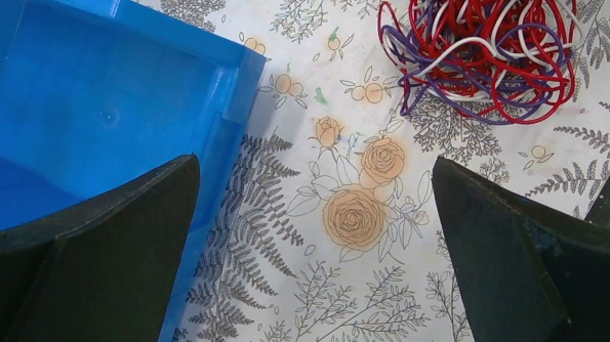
| gripper tip distance to the blue plastic bin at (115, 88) | 0.22 metres |
